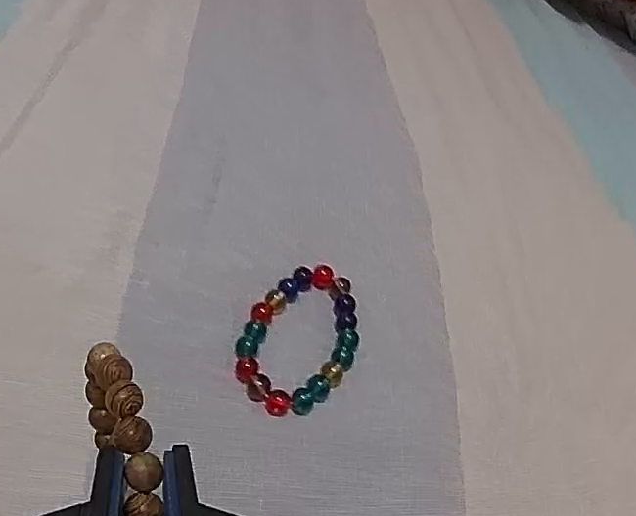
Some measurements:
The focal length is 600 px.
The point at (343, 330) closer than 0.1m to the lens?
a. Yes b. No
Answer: b
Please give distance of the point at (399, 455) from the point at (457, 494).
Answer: 0.03m.
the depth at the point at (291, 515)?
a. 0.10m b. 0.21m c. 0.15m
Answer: b
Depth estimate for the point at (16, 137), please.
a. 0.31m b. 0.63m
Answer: a
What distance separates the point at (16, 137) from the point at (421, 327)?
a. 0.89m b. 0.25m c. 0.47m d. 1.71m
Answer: b
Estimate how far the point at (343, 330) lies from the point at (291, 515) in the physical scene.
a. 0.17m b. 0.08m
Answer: b
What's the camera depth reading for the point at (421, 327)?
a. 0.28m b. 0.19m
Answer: a
